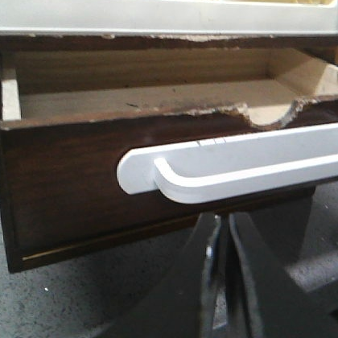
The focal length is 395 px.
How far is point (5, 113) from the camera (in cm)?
24.8
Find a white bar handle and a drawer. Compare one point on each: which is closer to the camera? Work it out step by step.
White bar handle: pixel (250, 163), depth ≈ 26.1 cm
Drawer: pixel (74, 185), depth ≈ 22.6 cm
Comparison: 22.6 < 26.1
Answer: drawer
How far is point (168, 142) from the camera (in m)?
0.242
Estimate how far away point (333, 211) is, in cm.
50.0
